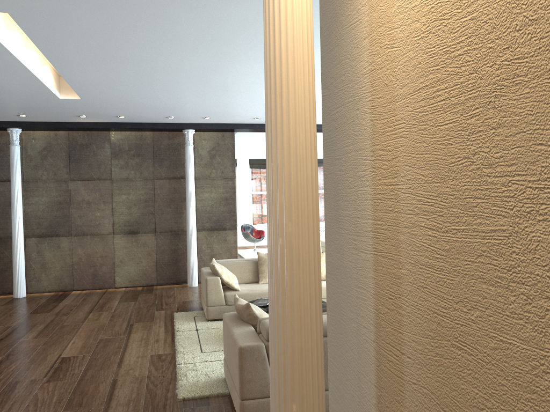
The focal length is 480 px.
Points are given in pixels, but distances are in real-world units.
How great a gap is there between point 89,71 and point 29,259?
4.76m

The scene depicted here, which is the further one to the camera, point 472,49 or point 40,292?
point 40,292

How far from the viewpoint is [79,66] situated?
4.91 metres

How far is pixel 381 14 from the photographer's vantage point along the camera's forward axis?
4.83 ft

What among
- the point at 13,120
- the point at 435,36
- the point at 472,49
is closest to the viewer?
the point at 472,49

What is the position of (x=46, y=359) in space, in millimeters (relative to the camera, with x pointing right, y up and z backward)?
(-2322, -1563, -4839)

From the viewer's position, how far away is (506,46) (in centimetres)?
94

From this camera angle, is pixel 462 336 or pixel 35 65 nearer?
pixel 462 336

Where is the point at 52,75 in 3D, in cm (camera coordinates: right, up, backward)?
(-280, 164, -598)

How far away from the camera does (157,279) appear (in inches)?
352

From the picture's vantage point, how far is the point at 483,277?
1.02m

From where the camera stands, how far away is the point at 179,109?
731cm

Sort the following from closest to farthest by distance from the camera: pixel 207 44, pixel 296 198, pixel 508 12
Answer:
pixel 508 12 < pixel 296 198 < pixel 207 44

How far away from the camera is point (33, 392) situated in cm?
400

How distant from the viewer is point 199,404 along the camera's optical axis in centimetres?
367

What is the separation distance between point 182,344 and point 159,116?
4147mm

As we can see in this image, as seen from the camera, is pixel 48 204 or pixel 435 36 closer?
pixel 435 36

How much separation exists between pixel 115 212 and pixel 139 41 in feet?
16.9

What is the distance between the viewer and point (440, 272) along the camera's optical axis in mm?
1189

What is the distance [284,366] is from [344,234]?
0.58 metres

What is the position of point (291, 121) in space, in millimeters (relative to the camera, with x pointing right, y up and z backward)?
(50, 257, -1445)

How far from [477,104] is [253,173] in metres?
15.6

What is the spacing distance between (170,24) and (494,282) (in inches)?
138
